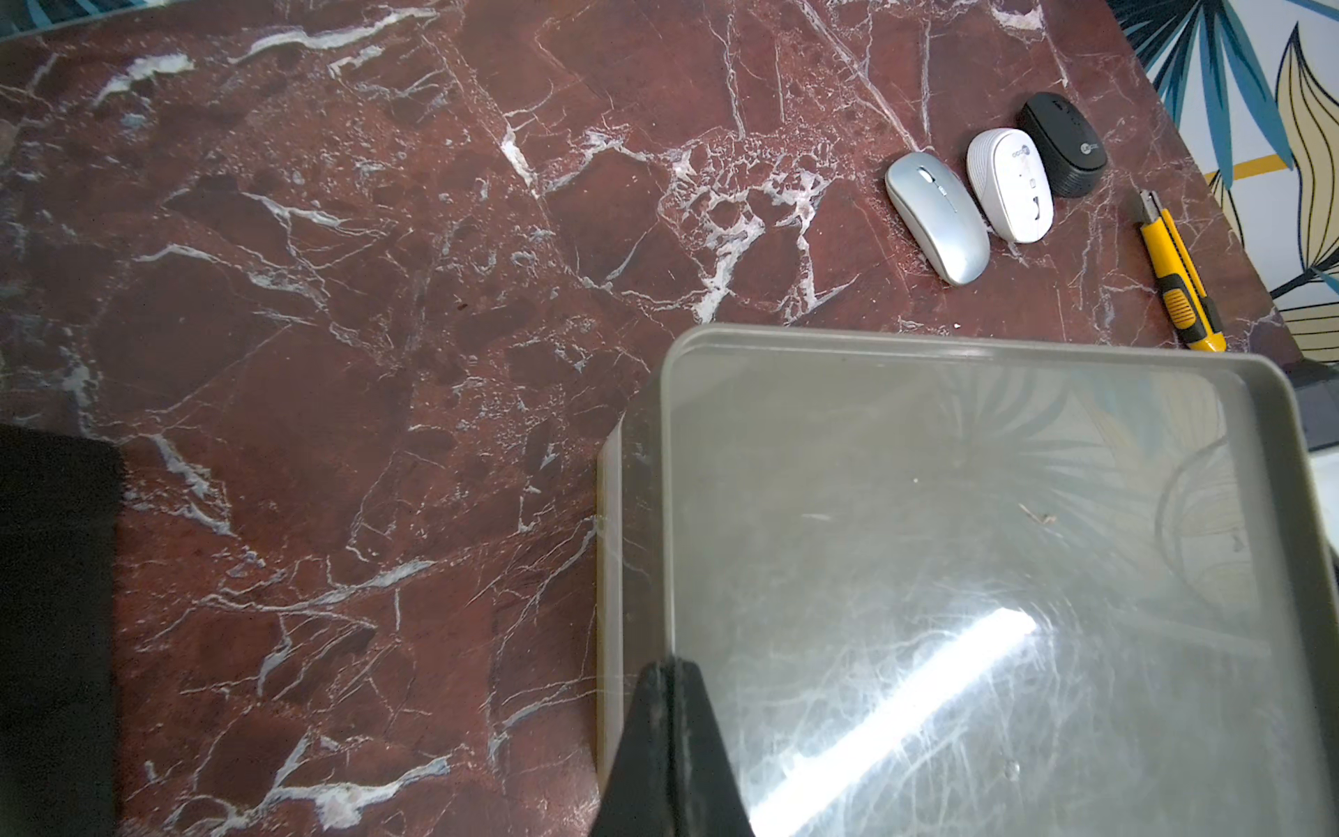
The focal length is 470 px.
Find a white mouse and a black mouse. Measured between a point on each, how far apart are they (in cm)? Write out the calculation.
White mouse: at (1010, 185), depth ≈ 39.4 cm
Black mouse: at (1064, 145), depth ≈ 41.5 cm
Difference across the image ≈ 7.7 cm
Depth difference = 41.5 - 39.4 = 2.1 cm
Distance = √(difference across the image² + depth difference²) = √(7.7² + 2.1²) = 8.0 cm
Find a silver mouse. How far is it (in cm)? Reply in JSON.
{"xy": [939, 217], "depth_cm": 37.5}
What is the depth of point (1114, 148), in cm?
46.9
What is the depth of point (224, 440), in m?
0.268
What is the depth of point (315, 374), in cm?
28.3
